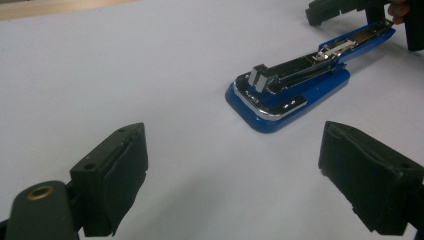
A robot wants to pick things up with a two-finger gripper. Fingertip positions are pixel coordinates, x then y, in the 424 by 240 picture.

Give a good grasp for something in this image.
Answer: [[291, 55], [363, 97]]

